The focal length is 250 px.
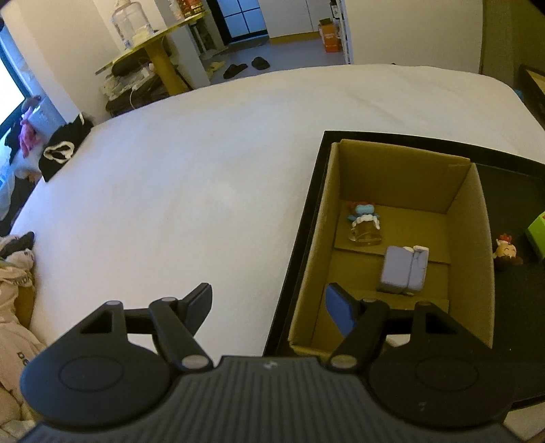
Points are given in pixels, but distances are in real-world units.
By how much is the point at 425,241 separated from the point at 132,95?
1.507 m

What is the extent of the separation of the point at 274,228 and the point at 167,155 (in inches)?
13.02

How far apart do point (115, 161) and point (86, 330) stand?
0.657 m

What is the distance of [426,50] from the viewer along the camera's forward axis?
1018mm

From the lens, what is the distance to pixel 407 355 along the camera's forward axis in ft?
0.185

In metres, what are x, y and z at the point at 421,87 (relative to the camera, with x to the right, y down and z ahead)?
(0.341, -0.315, 0.431)

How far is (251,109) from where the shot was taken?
51.6cm

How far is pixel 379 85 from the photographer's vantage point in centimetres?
46.4

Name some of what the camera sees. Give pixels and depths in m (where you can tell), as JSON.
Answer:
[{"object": "lilac block", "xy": [404, 271], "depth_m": 0.203}, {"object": "cardboard box", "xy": [475, 245], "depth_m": 0.168}, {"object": "white bed", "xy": [187, 191], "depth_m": 0.409}, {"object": "yellow table", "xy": [153, 61], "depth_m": 0.814}, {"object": "blue-haired figurine", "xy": [363, 223], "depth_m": 0.256}, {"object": "small brown-haired figurine", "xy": [507, 253]}]

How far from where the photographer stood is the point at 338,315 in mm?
113

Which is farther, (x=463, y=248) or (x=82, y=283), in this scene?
(x=82, y=283)

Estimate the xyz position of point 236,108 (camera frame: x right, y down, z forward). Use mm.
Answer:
(-77, -272, 536)

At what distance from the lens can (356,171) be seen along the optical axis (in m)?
0.255

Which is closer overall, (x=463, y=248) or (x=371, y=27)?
(x=463, y=248)

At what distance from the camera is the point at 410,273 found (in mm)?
201

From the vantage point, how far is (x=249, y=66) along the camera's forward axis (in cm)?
186.3

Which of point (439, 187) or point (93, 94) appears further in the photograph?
point (93, 94)

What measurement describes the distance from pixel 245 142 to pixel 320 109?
16.2 cm
